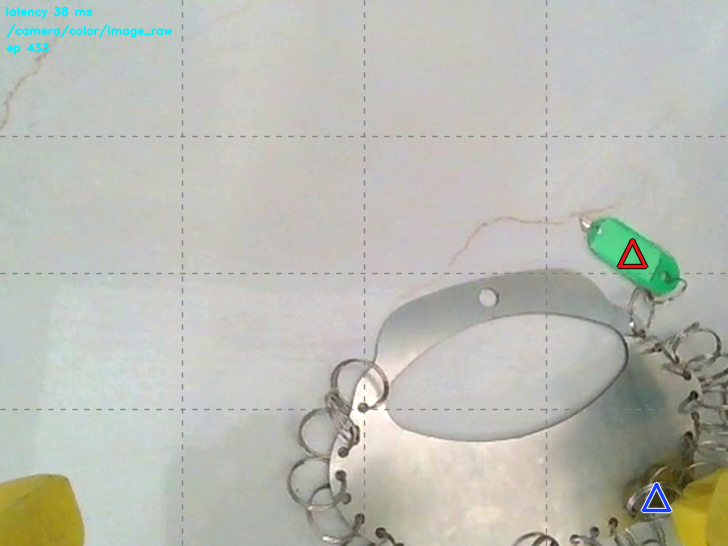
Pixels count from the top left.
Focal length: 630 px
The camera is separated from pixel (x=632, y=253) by 11.5 in.
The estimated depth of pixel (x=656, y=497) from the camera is 10.6 in.
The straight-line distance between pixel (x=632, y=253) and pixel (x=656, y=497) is 4.3 in.
